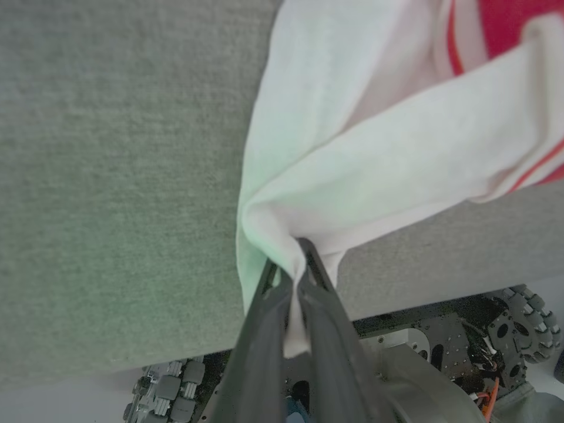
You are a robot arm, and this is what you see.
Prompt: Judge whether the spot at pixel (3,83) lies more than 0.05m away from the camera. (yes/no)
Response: Yes.

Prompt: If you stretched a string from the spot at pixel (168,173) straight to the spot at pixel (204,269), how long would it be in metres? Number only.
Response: 0.038

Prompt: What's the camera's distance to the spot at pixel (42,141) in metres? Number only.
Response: 0.076

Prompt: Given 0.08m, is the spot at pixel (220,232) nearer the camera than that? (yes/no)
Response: No.

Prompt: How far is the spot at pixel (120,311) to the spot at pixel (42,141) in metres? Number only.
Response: 0.059

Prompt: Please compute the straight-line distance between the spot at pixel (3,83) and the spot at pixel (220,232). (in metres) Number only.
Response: 0.068

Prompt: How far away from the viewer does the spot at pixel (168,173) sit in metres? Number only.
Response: 0.086

